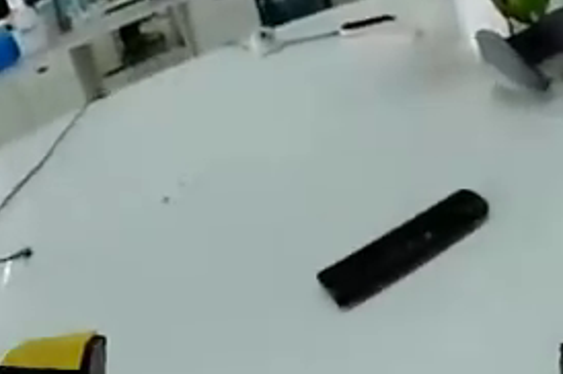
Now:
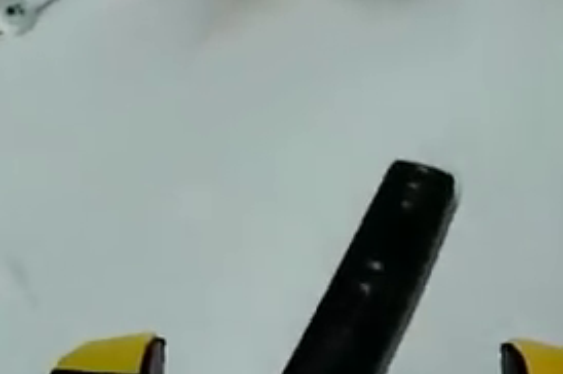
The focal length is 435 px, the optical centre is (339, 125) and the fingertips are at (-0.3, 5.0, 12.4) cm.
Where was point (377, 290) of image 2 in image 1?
[414, 242]
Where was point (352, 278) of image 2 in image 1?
[404, 234]
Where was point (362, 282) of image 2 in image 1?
[408, 239]
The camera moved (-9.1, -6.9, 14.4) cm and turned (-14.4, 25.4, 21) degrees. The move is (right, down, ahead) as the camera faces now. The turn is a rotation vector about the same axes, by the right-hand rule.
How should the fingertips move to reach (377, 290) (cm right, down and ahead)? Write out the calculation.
Same point in image 1: (414, 242)
Lens distortion: small
With the camera's turn undone = (414, 242) rotated by (14.4, -25.4, -21) degrees = (238, 133)
Parallax in y = 133 - 290 = -157 px
Pixels from centre = 133 - 125 = 8 px
Depth = (focal length * move down - pixels from centre * move ahead) / parallax = (435 * (-6.9) - 8 * 14.4) / (-157) = (-3001.5 - 115.2) / (-157) = -3116.7 / (-157) = 19.9 cm
Right of the camera ~ 1.8 cm
Down from the camera ~ 8.0 cm
Offset = (right, down, depth) - fingertips = (1.8, 8.0, 19.9) - (-0.3, 5.0, 12.4) = (2.1, 3.0, 7.5) cm
Between the fingers? no
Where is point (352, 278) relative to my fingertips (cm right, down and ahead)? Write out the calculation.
Same point in image 1: (404, 234)
Lens distortion: small
With the camera's turn undone = (404, 234) rotated by (14.4, -25.4, -21) degrees = (226, 130)
Parallax in y = 130 - 278 = -148 px
Pixels from centre = 130 - 125 = 5 px
Depth = (focal length * move down - pixels from centre * move ahead) / parallax = (435 * (-6.9) - 5 * 14.4) / (-148) = (-3001.5 - 72) / (-148) = -3073.5 / (-148) = 20.8 cm
Right of the camera ~ 0.6 cm
Down from the camera ~ 7.6 cm
Offset = (right, down, depth) - fingertips = (0.6, 7.6, 20.8) - (-0.3, 5.0, 12.4) = (0.9, 2.6, 8.4) cm
Between the fingers? no
